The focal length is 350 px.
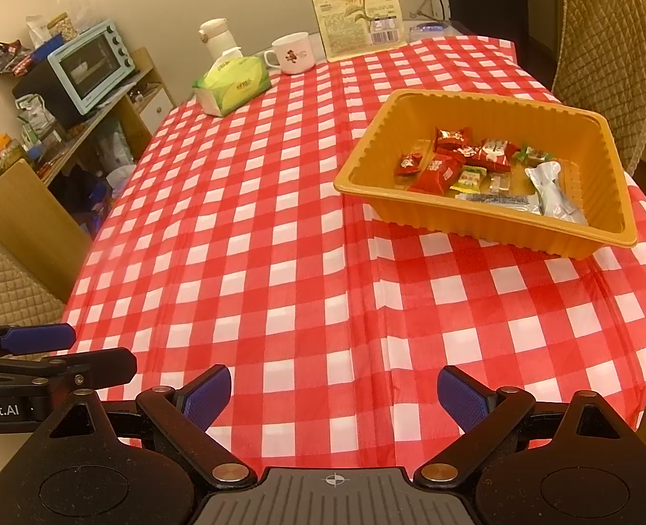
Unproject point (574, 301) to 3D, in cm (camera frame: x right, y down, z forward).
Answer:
(21.8, 3.0, 25.2)

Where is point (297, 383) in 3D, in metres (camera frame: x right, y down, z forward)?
(-0.021, 0.098, 0.280)

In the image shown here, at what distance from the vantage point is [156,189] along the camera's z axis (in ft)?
1.839

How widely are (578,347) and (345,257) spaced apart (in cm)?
23.0

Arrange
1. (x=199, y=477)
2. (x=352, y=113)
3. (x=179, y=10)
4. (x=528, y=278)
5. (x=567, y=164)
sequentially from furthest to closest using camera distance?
(x=179, y=10)
(x=352, y=113)
(x=567, y=164)
(x=528, y=278)
(x=199, y=477)

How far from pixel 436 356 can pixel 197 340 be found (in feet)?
0.739

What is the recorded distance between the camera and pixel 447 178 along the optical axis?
1.168 feet

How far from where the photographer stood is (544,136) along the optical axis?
1.153 feet

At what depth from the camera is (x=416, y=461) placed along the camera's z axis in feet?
0.689

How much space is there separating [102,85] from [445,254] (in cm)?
144.2

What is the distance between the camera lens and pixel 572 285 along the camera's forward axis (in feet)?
0.856

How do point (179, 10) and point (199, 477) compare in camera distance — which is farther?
point (179, 10)

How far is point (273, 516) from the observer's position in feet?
0.144

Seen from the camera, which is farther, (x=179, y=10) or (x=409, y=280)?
(x=179, y=10)

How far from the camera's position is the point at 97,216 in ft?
3.413

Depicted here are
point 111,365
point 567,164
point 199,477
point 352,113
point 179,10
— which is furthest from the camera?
point 179,10

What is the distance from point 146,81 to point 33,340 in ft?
5.139

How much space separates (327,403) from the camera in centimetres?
26.2

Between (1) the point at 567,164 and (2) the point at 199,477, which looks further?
(1) the point at 567,164

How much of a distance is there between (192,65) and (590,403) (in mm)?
1717

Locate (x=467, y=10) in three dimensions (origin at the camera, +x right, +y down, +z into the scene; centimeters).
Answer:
(46.1, -84.1, 88.7)

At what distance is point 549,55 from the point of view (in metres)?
2.137

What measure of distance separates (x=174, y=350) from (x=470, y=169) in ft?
1.220
